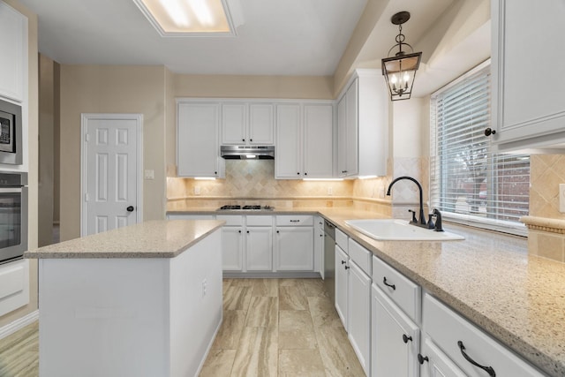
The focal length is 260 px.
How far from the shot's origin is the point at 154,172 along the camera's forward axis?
135 inches

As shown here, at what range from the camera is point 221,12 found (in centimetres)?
228

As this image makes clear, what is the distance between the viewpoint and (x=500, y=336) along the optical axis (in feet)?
1.91

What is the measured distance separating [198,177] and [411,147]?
275 cm

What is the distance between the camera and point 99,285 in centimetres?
125

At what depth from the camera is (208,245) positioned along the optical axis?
1.95m

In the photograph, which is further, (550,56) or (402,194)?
(402,194)

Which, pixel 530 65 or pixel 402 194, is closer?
pixel 530 65

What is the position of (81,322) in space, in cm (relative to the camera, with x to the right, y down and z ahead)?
(-95, 63, 124)

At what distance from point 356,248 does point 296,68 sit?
267 centimetres

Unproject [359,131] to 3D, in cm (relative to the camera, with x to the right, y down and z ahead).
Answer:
(80, -59, 273)

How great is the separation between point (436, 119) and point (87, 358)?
3.02 meters

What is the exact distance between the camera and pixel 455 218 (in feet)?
7.02

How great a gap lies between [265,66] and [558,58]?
3.15m

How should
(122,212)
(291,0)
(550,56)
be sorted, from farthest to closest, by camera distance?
(122,212) > (291,0) > (550,56)

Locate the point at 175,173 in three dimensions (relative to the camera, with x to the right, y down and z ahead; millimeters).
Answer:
(-1507, -211, 3689)

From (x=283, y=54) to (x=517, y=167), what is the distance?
2.56 metres

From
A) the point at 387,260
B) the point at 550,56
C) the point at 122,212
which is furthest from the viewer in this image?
the point at 122,212

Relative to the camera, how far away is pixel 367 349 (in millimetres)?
1517

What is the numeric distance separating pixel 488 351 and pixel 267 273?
305 centimetres

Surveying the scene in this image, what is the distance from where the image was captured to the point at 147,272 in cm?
126

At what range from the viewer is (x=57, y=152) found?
395 cm

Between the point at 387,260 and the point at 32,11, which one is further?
the point at 32,11
